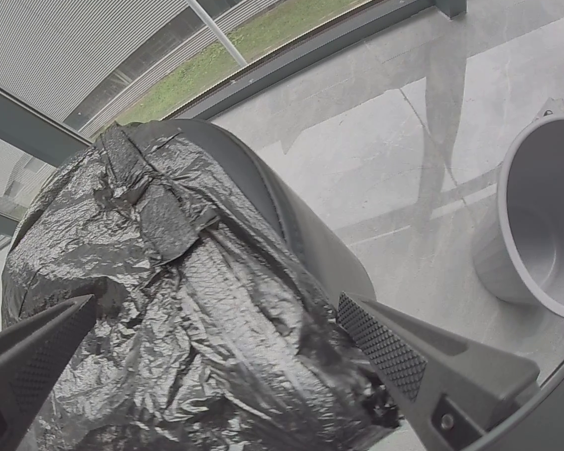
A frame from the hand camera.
Depth estimate for the spot at pixel (266, 101), please. In metres, please. Answer: 0.657 metres
Give the 3D distance separating the spot at pixel (37, 19) and the spot at pixel (177, 65). In metres, please. Answer: 0.437 metres
Depth estimate for the spot at pixel (37, 19), please. In metres, please. Answer: 0.321 metres
For this image, determine the depth of the spot at pixel (110, 79). In metres, please. Answer: 0.583 metres
Can you tell how far the spot at pixel (380, 262) is from the camera in metres? Answer: 0.491 metres
Distance of the spot at pixel (277, 40) from the lens in metres? Answer: 0.660 metres
How far away does the spot at pixel (299, 126) sit from the point where this was shot in metres? Answer: 0.604 metres
Distance of the spot at pixel (177, 65) from the lens in metres? Answer: 0.630 metres
